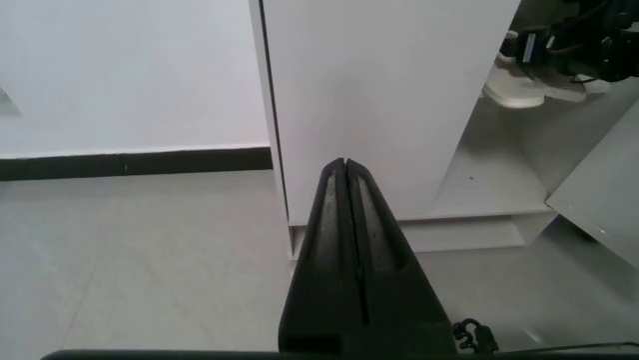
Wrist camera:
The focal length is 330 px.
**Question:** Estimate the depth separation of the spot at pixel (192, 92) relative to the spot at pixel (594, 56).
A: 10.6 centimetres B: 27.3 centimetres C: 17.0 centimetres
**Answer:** B

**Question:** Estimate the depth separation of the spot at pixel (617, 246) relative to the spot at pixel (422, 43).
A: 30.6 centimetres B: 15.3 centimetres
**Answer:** B

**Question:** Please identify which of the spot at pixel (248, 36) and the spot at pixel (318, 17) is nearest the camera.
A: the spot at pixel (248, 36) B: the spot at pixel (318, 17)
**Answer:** B

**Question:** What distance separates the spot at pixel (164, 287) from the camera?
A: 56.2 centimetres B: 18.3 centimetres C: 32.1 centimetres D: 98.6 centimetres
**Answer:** A

